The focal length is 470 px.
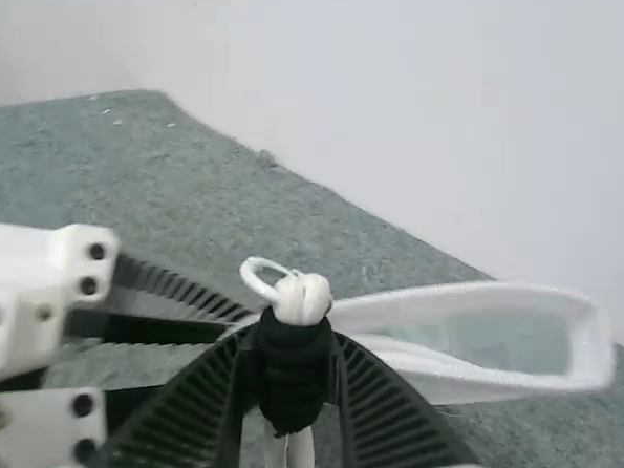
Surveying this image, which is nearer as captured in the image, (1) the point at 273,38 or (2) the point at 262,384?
(2) the point at 262,384

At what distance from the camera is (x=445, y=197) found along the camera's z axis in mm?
488

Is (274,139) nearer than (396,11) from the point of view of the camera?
No

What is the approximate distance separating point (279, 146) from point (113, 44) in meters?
0.335

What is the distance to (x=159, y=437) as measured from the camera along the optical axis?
3.34 inches

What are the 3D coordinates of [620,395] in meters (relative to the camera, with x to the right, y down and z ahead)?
(0.244, 0.127, 0.366)

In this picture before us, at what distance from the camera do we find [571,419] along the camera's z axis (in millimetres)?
337

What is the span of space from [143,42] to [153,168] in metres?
0.250

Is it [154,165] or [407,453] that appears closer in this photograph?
[407,453]

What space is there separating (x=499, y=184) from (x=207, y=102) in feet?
1.323

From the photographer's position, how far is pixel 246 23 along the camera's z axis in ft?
1.865

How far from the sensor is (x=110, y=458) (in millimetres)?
76

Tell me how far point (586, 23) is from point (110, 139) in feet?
1.677

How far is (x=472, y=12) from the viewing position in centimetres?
42.0

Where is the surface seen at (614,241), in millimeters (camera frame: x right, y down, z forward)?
(261, 7, 404)

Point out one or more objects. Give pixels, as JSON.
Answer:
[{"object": "white knotted cord", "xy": [301, 296]}]

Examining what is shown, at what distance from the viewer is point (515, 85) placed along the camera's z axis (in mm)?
417

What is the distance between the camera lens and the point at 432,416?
3.57 inches
